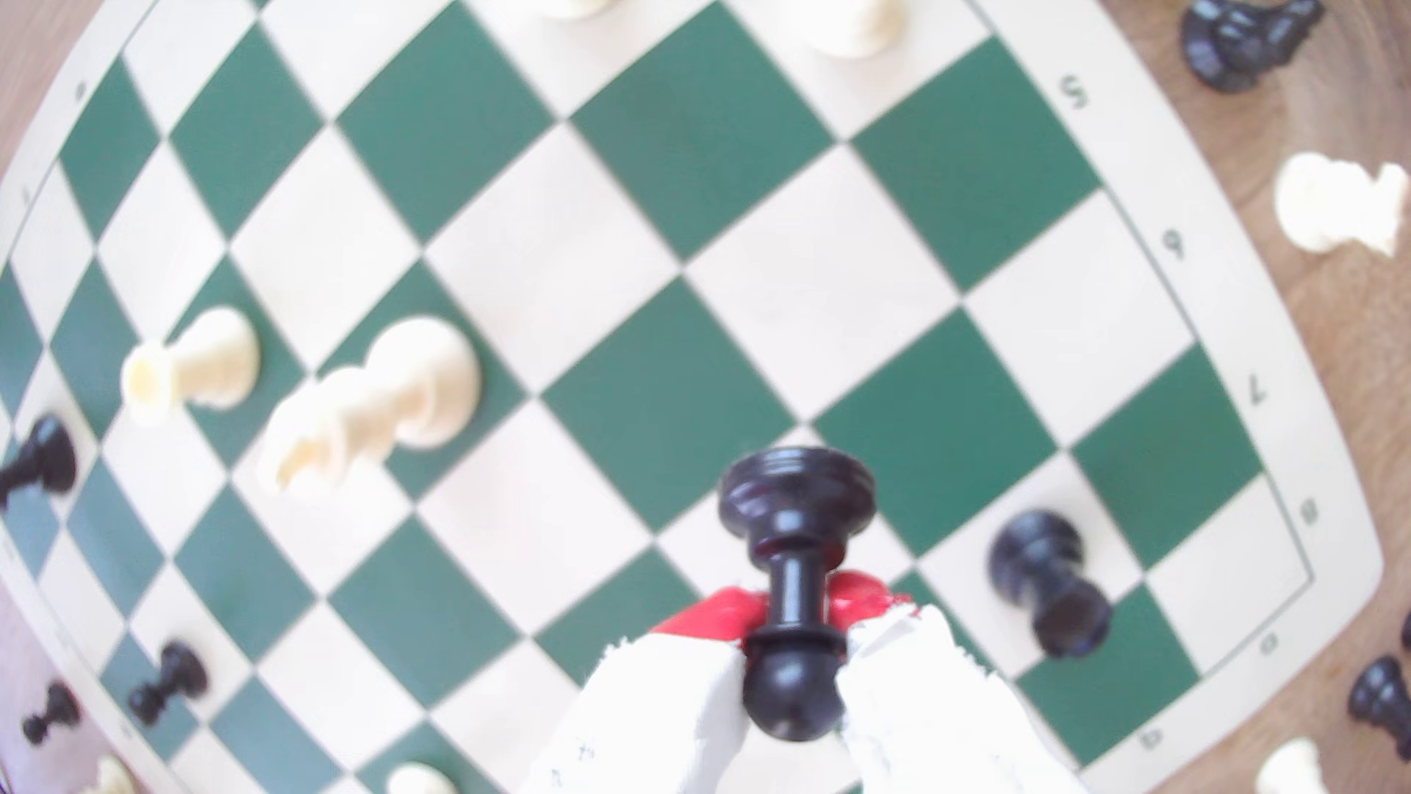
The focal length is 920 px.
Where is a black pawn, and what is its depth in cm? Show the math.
Location: (794, 534)
Edges: (794, 446), (807, 741)
Apparent size = √((807 − 794)² + (741 − 446)²) = 295 px
Actual size ≈ 3.4 cm
Distance = focal length × actual size / apparent size = 920 × 3.4 / 295 = 10.6 cm
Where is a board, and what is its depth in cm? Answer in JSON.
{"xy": [686, 137], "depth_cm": 16.1}
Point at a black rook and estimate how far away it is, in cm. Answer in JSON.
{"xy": [1050, 584], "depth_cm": 15.2}
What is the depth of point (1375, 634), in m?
0.180
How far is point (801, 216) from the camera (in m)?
0.164
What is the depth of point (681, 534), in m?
0.180
